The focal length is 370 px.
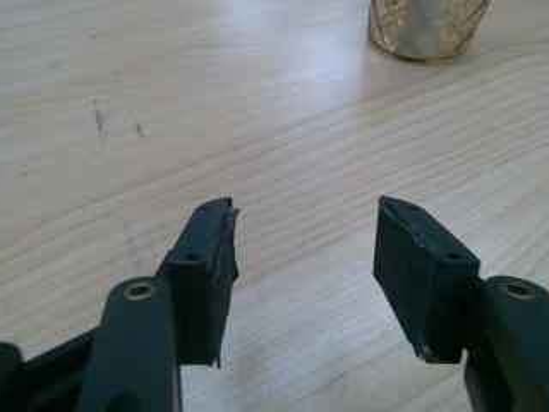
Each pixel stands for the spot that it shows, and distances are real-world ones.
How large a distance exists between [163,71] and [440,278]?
0.230 m

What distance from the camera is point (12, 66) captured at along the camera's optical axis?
0.838 feet

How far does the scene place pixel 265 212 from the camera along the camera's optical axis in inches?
7.04

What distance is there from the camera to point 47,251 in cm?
16.7

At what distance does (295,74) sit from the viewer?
0.244m

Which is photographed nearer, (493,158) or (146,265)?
(146,265)

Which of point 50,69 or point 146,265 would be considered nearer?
point 146,265

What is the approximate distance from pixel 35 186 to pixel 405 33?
0.237 m

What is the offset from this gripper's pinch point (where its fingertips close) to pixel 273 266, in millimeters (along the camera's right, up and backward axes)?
(-8, -19, -48)

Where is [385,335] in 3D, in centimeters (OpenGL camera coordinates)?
(4.2, -5.0, -14.4)

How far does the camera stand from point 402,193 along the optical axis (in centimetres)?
18.6

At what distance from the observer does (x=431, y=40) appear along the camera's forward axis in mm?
239

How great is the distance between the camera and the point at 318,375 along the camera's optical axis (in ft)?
0.444

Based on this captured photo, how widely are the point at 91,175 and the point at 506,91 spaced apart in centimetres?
24.9

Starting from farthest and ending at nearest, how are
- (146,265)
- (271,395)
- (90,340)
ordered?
(146,265)
(271,395)
(90,340)

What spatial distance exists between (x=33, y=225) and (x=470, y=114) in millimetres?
243

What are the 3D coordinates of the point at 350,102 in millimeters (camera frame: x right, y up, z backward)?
(46, 63, -227)

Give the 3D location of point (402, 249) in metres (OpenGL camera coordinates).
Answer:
(0.030, -0.010, -0.089)

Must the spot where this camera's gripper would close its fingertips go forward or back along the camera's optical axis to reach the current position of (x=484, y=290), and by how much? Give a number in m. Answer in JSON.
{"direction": "back", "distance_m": 0.045}

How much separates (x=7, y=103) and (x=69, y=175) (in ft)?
0.283

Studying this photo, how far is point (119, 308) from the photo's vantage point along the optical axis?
0.064 meters

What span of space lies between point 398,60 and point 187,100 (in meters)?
0.143

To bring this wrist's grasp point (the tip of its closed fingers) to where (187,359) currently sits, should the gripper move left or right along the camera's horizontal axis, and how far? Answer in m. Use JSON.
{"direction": "left", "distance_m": 0.026}

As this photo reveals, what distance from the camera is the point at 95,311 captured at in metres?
0.150

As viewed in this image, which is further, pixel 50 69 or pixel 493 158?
pixel 50 69

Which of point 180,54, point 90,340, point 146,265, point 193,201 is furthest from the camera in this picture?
point 180,54

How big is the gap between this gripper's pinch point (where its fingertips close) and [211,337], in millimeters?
46
